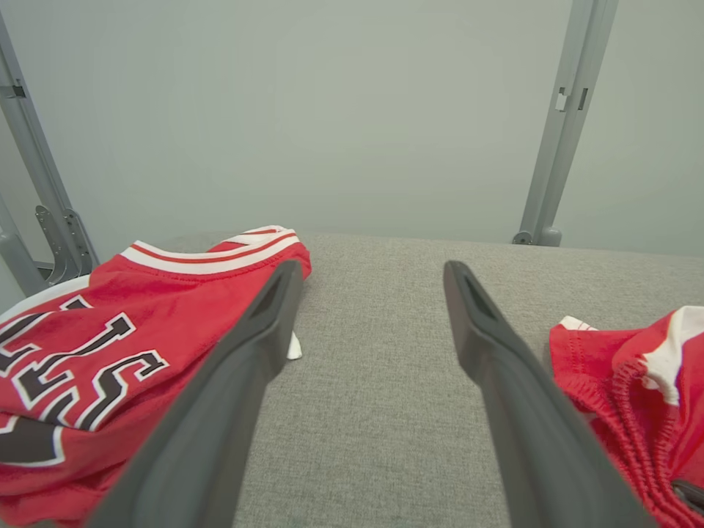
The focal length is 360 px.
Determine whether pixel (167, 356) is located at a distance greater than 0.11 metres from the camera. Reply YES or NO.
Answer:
YES
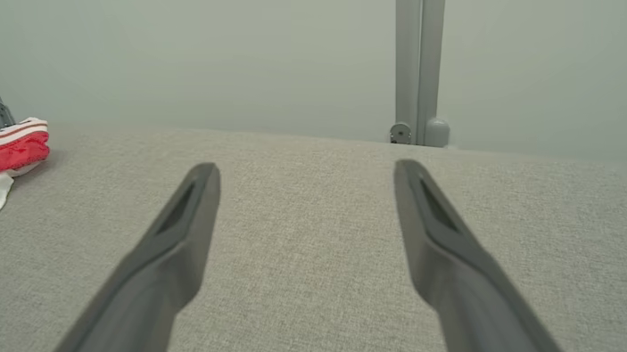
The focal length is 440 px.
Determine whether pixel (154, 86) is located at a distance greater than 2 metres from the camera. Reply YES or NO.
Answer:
NO
